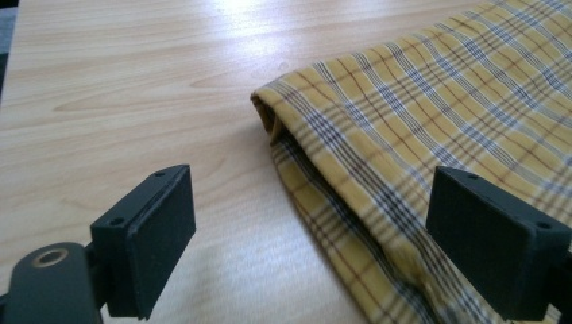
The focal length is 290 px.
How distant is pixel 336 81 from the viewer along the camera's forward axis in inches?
6.58

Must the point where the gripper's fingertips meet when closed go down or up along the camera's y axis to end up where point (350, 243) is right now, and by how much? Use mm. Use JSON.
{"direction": "down", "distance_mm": 29}

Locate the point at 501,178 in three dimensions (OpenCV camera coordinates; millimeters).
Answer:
(116, 9, 157)

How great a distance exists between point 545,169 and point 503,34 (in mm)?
131

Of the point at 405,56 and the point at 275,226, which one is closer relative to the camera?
the point at 275,226

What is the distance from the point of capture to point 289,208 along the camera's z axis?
143 mm

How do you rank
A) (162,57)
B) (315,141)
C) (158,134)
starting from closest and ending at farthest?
(315,141)
(158,134)
(162,57)

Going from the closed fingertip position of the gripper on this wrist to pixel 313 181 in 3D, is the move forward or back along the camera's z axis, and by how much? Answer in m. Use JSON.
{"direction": "forward", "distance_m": 0.033}

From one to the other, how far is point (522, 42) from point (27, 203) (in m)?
0.342

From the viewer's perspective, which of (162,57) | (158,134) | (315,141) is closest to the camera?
(315,141)

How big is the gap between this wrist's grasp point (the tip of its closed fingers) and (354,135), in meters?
0.036

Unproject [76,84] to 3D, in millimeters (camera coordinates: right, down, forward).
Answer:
(-128, -48, 177)

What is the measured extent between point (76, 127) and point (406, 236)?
176 millimetres

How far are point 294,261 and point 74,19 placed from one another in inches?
9.17

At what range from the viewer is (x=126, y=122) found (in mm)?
164

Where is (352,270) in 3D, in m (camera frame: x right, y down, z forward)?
(0.028, 0.046, 0.124)

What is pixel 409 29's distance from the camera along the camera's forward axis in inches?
9.36

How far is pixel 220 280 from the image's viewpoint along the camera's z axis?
0.123 meters

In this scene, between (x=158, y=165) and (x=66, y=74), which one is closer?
(x=158, y=165)

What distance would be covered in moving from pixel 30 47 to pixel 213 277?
7.83 inches

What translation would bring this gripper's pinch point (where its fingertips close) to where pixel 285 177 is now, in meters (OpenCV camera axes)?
(-0.010, 0.000, 0.035)

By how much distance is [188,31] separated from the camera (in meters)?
0.214

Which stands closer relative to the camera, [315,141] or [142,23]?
[315,141]

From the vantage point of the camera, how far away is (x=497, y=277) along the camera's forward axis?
0.224 feet

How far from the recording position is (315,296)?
0.122 metres

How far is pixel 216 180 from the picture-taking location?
5.84 inches

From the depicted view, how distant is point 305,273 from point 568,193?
0.488ft
